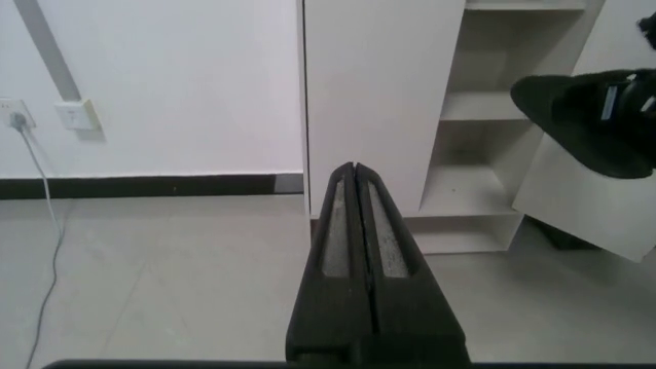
Prompt: Roughly how far is point x=432, y=188 from point x=640, y=335 in the actual scene?
[1] 0.09 metres
[2] 0.21 metres
[3] 0.46 metres
Response: [3]

Prompt: please estimate depth for point x=640, y=335
[1] 1.25 metres
[2] 0.61 metres
[3] 2.59 metres
[4] 0.29 metres
Response: [2]

Prompt: How much distance separates the camera from point x=432, y=188?
[1] 0.41 metres
[2] 0.72 metres
[3] 2.21 metres
[4] 1.26 metres
Response: [2]

Prompt: does the camera sit more than 1 metre from point x=180, y=139
[1] No
[2] Yes
Response: [1]

Prompt: Camera-to-point x=118, y=73 range?
[1] 0.69 metres
[2] 0.41 metres
Response: [1]

Prompt: Could you work out the distance between point x=576, y=336 and point x=159, y=221?
[1] 1.44 metres
[2] 0.56 metres
[3] 0.89 metres
[4] 0.35 metres
Response: [3]

